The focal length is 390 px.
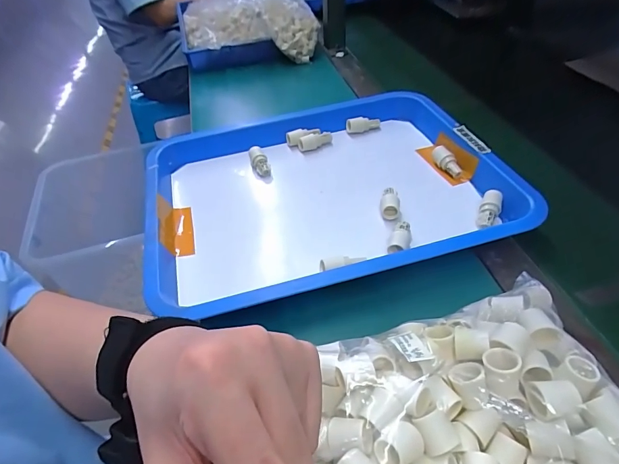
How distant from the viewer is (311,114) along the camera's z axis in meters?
0.61

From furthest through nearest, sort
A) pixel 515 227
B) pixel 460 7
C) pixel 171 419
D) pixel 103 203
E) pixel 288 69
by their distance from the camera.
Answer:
pixel 103 203 > pixel 460 7 > pixel 288 69 > pixel 515 227 > pixel 171 419

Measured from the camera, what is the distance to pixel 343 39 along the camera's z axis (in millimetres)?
884

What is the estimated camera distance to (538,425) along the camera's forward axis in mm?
245

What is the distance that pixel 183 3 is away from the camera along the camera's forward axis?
3.814 ft

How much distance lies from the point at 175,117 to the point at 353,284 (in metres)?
1.17

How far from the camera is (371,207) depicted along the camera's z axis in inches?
25.97

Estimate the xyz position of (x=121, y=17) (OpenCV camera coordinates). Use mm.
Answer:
(-600, -686, 1262)

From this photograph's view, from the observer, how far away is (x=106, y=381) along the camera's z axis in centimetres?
20.3

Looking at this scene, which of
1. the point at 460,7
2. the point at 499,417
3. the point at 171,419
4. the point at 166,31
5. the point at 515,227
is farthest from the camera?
the point at 166,31

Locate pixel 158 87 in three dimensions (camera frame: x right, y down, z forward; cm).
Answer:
(-52.5, -50.1, 136.6)

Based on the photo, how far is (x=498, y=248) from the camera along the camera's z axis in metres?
0.44

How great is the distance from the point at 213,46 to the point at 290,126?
1.278 feet

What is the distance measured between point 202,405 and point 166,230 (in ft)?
1.45

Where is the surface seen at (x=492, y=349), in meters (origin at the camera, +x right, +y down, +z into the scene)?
(0.126, 0.081, 0.269)

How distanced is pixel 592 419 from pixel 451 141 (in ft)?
1.29

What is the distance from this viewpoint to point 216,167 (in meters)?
0.62

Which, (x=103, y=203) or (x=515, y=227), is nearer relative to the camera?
(x=515, y=227)

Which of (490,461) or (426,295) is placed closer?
(490,461)

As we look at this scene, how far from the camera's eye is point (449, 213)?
0.54 metres

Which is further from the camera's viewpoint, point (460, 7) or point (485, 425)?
point (460, 7)

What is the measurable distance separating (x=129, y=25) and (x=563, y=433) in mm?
1446

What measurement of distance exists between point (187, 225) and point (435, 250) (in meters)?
0.33
